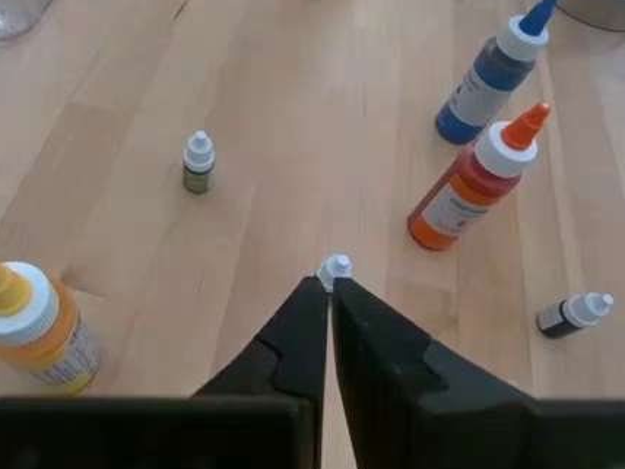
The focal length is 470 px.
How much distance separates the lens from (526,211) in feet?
1.18

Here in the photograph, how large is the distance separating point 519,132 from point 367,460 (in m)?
0.21

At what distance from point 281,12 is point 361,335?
0.39m

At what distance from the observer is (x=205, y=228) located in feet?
0.96

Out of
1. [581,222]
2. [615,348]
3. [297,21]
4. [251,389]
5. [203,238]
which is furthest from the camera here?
[297,21]

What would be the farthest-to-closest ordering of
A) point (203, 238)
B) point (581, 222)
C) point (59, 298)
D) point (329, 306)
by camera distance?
point (581, 222)
point (203, 238)
point (59, 298)
point (329, 306)

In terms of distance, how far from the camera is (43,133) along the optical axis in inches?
11.64

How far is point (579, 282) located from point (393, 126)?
170mm

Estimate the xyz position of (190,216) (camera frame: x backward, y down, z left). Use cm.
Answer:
(-29.2, -1.1, 7.7)

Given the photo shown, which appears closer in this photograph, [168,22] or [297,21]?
[168,22]

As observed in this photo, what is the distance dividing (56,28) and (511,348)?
39.0 centimetres

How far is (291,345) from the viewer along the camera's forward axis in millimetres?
73

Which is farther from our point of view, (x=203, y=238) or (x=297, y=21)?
(x=297, y=21)

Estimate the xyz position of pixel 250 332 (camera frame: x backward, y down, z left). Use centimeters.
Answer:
(-26.7, 5.5, 3.6)

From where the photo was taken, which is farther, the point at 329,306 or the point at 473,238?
the point at 473,238

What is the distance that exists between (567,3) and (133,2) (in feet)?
1.41

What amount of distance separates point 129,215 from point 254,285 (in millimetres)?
88

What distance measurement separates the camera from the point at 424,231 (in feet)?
1.02

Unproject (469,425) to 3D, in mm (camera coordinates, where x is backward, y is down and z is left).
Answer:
(-46, 18, -15)

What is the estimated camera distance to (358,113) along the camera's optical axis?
0.37 meters

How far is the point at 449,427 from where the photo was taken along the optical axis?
0.05 m

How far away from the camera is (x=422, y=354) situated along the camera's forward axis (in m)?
0.07

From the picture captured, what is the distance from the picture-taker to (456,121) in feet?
1.19
